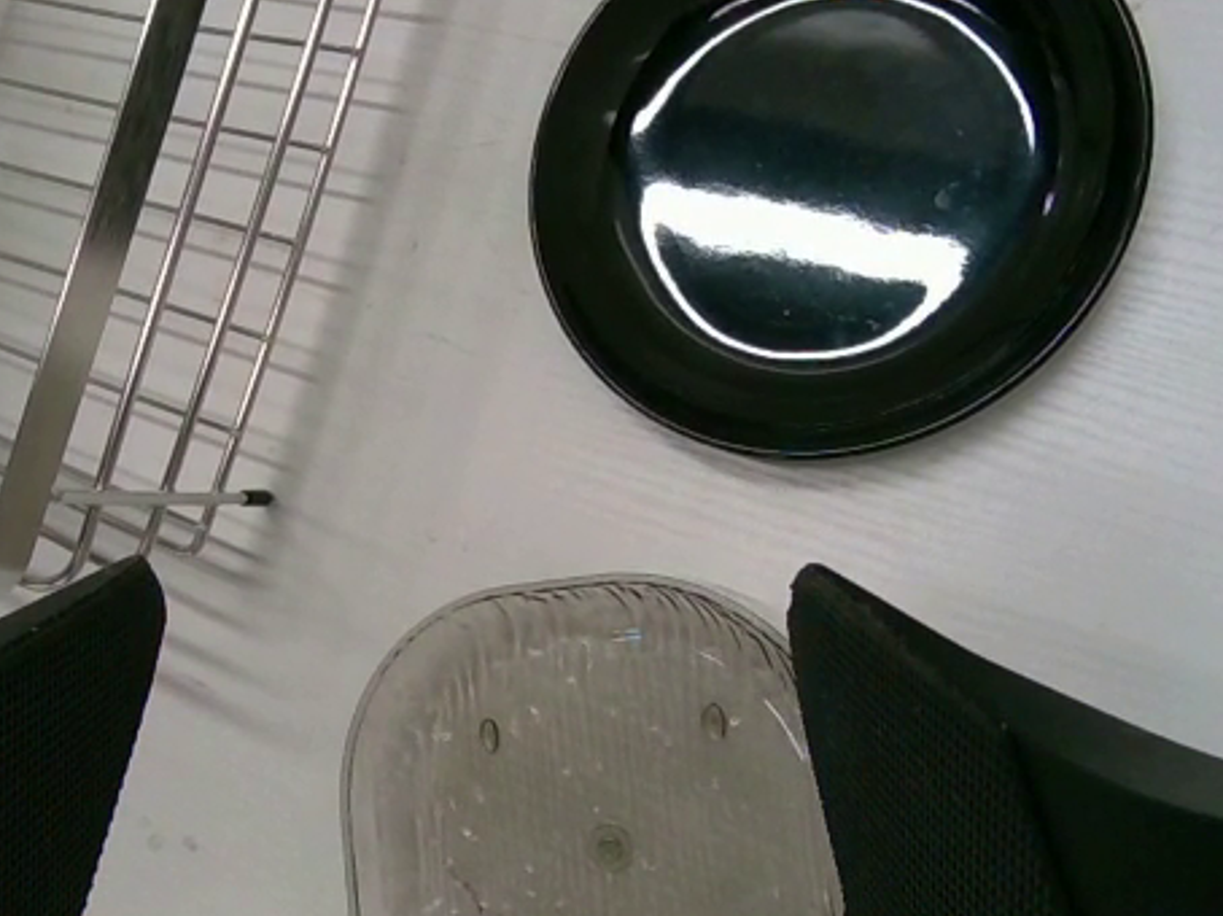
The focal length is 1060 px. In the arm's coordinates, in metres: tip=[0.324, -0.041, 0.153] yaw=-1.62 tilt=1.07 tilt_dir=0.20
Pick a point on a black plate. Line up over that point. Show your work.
Black plate: at (844, 152)
Going straight down, the gripper lands at: (702, 598)
Offset right in the image: about 0.037 m
Offset up in the image: about 0.113 m
Image right, in the arm's axes = (cos(yaw), sin(yaw)) = (cos(-1.62), sin(-1.62)) = (-0.049, -0.999)
Image up, in the arm's axes = (-sin(yaw), cos(yaw)) = (0.999, -0.049)
Move = offset right * image right + offset up * image up = 0.037 * (-0.049, -0.999) + 0.113 * (0.999, -0.049) = (0.111, -0.042) m
New position = tip + move = (0.324, -0.041) + (0.111, -0.042) = (0.435, -0.083) m
Length of the move = sqrt(0.111^2 + (-0.042)^2) = 0.119 m
Lined up before moving (within 0.02 m)? 0.119 >= 0.02, so no
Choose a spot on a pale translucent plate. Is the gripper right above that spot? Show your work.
Pale translucent plate: at (599, 893)
Going straight down, the gripper lands at: (702, 598)
Offset right in the image: about -0.034 m
Offset up in the image: about -0.079 m
Image right, in the arm's axes = (cos(yaw), sin(yaw)) = (cos(-1.62), sin(-1.62)) = (-0.049, -0.999)
Image up, in the arm's axes = (-sin(yaw), cos(yaw)) = (0.999, -0.049)
Move = offset right * image right + offset up * image up = -0.034 * (-0.049, -0.999) + (-0.079) * (0.999, -0.049) = (-0.077, 0.038) m
New position = tip + move = (0.324, -0.041) + (-0.077, 0.038) = (0.247, -0.003) m
Length of the move = sqrt((-0.077)^2 + 0.038^2) = 0.086 m
Lined up (within 0.02 m)? 0.086 >= 0.02, so no
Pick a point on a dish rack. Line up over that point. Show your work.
Dish rack: at (17, 66)
Going straight down, the gripper lands at: (702, 598)
Offset right in the image: about -0.276 m
Offset up in the image: about 0.209 m
Image right, in the arm's axes = (cos(yaw), sin(yaw)) = (cos(-1.62), sin(-1.62)) = (-0.049, -0.999)
Image up, in the arm's axes = (-sin(yaw), cos(yaw)) = (0.999, -0.049)
Move = offset right * image right + offset up * image up = -0.276 * (-0.049, -0.999) + 0.209 * (0.999, -0.049) = (0.222, 0.265) m
New position = tip + move = (0.324, -0.041) + (0.222, 0.265) = (0.546, 0.224) m
Length of the move = sqrt(0.222^2 + 0.265^2) = 0.346 m
Lined up before moving (within 0.02 m)? 0.346 >= 0.02, so no
